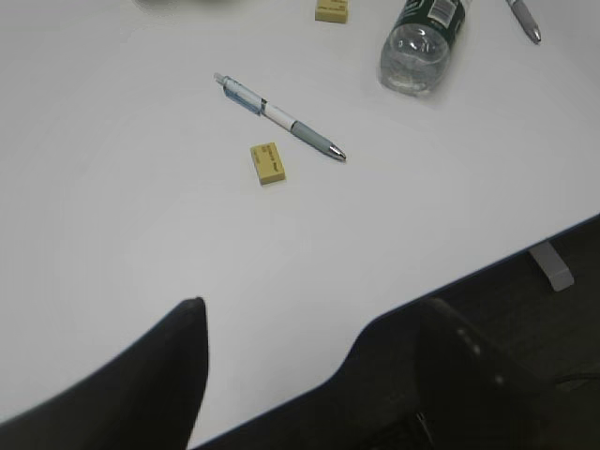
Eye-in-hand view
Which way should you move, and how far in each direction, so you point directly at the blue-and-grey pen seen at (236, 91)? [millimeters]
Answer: Left by 62 mm, up by 22 mm.
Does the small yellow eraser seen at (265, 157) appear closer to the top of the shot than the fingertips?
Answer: Yes.
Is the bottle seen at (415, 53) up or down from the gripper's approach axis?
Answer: Up.
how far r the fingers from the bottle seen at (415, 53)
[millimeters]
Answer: ~335 mm.
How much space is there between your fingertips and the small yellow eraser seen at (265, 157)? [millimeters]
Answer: ~273 mm.
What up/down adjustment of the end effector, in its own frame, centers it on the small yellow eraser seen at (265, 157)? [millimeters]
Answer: Down by 25 mm.
